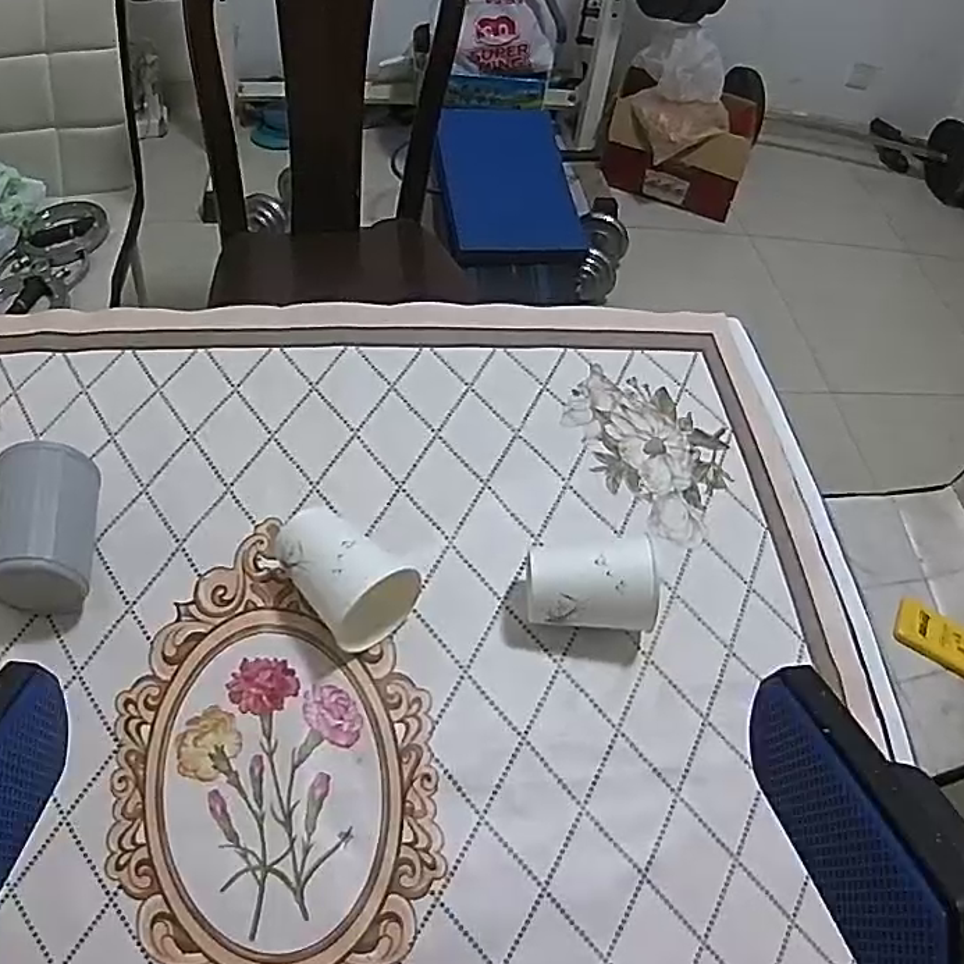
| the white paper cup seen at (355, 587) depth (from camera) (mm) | 542 |
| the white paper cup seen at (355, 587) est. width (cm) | 6.1 |
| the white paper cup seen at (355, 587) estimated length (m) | 0.102 |
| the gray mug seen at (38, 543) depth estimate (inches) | 21.2 |
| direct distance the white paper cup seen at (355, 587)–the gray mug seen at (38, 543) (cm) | 21.7 |
